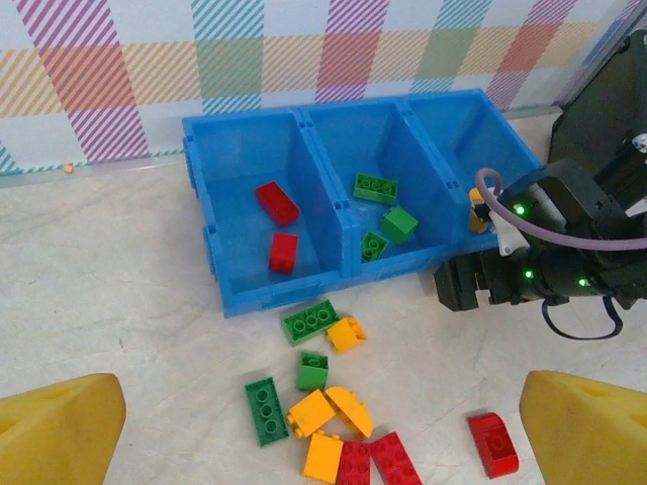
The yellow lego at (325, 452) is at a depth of 39 cm.
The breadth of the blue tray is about 25 cm.
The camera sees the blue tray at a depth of 54 cm.
